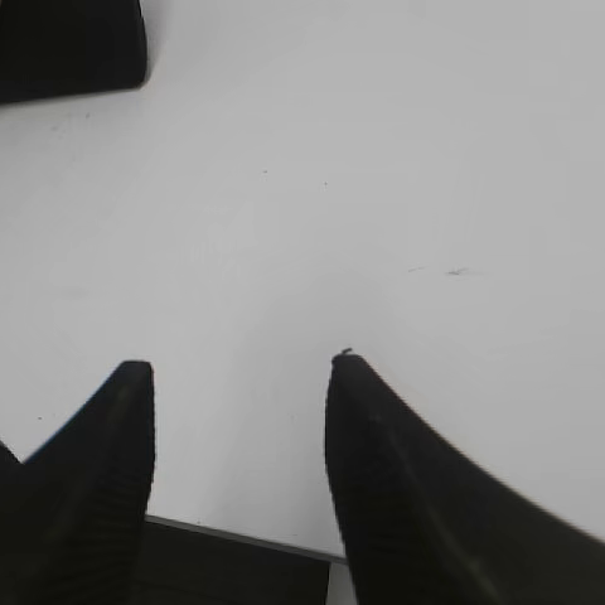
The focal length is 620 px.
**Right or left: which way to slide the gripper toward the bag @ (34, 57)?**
left

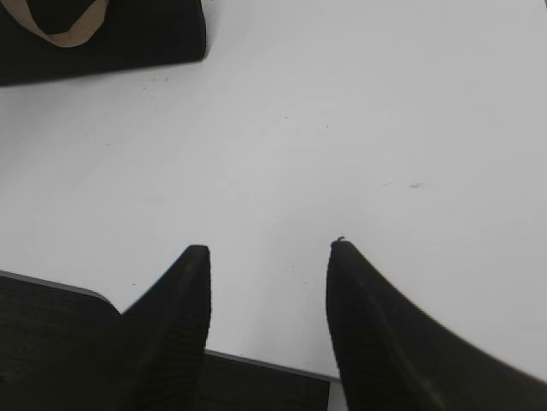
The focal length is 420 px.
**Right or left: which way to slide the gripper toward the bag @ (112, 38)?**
left

